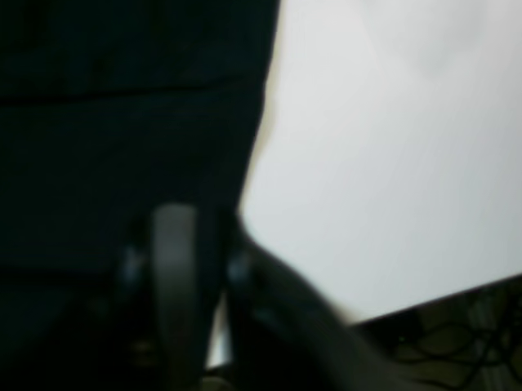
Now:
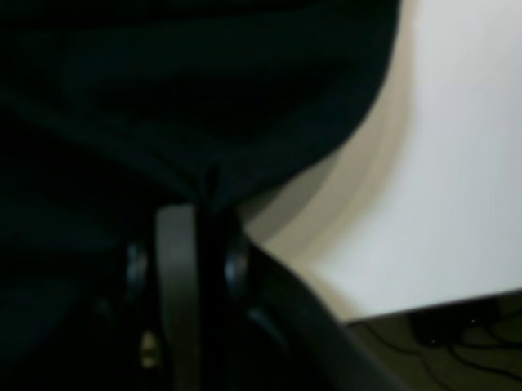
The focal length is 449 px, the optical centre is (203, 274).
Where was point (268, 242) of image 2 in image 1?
hidden
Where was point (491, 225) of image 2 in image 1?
[393, 259]
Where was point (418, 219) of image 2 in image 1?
[344, 258]
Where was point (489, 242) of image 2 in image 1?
[393, 270]
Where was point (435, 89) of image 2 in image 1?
[345, 170]
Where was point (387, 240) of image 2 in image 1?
[325, 275]
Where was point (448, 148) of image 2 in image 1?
[357, 208]
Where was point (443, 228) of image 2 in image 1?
[361, 264]
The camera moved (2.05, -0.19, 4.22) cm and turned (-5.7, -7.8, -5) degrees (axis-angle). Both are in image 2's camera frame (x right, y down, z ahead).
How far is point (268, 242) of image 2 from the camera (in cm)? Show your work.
In image 1: hidden, so can't triangulate
Estimated depth ≈ 11.9 cm
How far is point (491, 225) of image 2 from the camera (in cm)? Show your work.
In image 1: (393, 259)
Lens distortion: small
Corrected for the turn = (393, 259) rotated by (5.7, 7.8, 5) degrees = (474, 232)
Disparity in x = 474 - 491 = -17 px
Pixels from centre = 474 - 203 = 271 px
Depth = (focal length · move right - pixels from centre · move ahead) / disparity = (449 · 2.05 - 271 · 4.22) / (-17) = (920.45 - 1143.62) / (-17) = -223.17 / (-17) = 13.1 cm
